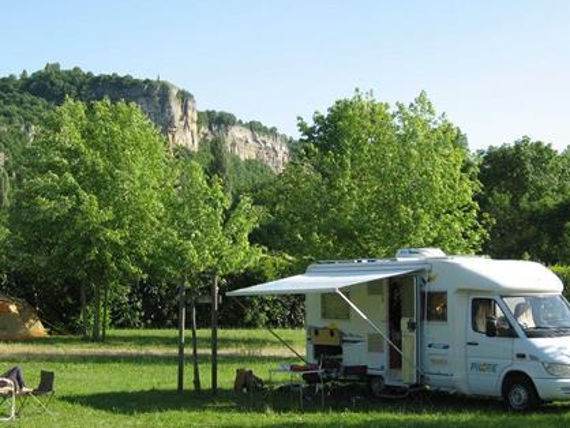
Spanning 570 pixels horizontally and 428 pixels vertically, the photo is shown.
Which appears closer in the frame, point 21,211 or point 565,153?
point 21,211

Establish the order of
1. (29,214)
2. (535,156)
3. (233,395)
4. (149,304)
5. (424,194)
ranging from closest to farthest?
1. (233,395)
2. (424,194)
3. (29,214)
4. (149,304)
5. (535,156)

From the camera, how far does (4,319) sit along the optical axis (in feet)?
105

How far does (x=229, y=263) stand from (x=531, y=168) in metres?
43.7

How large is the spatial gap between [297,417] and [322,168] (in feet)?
51.6

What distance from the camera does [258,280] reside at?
37.5 meters

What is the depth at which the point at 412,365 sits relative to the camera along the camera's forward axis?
15806 millimetres

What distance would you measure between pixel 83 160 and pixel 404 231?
39.0 ft

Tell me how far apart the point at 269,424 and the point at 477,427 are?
288 cm

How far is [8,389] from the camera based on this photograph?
14069 mm

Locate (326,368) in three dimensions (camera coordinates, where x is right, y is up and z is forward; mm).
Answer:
(774, -2884, 17054)

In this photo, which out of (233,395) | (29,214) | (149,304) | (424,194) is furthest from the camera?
(149,304)

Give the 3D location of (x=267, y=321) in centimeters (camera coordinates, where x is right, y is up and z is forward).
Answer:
(-74, -462, 3950)

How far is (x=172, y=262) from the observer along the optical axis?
16819 millimetres

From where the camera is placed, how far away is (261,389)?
17.1 metres

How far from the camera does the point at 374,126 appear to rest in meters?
28.0

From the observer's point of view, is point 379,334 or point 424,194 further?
point 424,194

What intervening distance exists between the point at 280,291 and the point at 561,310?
469 centimetres

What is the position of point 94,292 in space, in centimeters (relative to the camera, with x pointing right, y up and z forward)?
(-677, -279, 3241)

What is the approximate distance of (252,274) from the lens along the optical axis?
37.5 m

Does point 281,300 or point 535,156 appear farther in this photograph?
point 535,156

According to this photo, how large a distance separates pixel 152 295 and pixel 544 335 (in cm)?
2646

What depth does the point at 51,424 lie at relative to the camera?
12913mm
